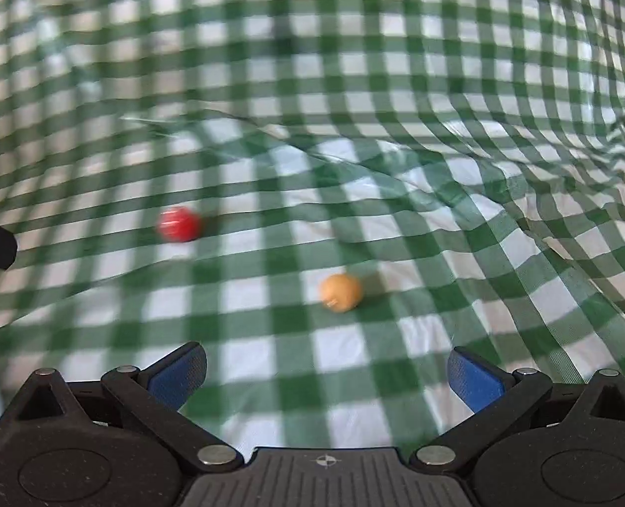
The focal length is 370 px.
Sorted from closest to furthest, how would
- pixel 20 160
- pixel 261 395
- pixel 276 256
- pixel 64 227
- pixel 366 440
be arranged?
1. pixel 366 440
2. pixel 261 395
3. pixel 276 256
4. pixel 64 227
5. pixel 20 160

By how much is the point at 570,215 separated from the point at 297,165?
303mm

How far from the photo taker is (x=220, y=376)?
0.225 meters

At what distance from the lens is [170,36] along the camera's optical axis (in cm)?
40.2

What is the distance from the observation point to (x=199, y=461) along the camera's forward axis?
5.5cm

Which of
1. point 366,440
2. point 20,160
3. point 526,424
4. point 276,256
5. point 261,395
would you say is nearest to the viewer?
point 526,424

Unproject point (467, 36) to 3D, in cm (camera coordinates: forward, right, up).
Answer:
(44.4, 22.4, 32.1)

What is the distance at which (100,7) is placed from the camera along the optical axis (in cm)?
36.3

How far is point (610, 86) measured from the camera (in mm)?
472

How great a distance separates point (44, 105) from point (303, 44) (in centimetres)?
37.5

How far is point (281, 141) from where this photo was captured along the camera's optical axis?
0.385m

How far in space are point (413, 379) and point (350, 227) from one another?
153 mm

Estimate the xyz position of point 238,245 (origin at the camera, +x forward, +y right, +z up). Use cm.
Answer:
(31.6, -6.4, 0.7)

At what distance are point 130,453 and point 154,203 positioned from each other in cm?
34.7

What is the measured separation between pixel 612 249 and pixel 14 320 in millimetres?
578

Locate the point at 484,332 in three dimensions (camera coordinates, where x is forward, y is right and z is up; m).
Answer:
(0.244, 0.124, -0.057)

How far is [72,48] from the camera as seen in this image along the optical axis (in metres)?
0.369

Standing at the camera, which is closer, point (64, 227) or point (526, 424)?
point (526, 424)

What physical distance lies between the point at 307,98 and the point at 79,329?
0.373 meters

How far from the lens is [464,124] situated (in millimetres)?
453

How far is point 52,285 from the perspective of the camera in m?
0.279

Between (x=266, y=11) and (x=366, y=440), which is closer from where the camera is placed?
(x=366, y=440)

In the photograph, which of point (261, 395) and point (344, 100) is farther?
point (344, 100)
